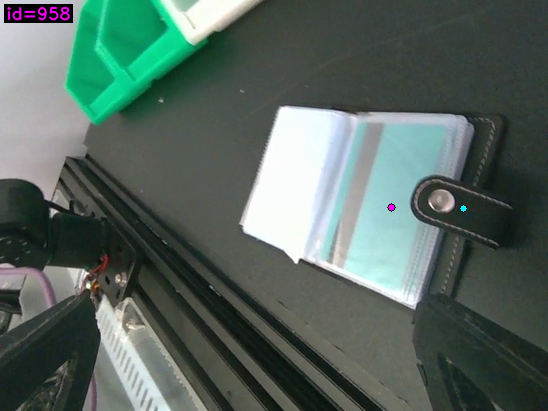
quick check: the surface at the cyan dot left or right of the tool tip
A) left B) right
B) right
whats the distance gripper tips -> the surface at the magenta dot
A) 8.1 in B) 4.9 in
B) 4.9 in
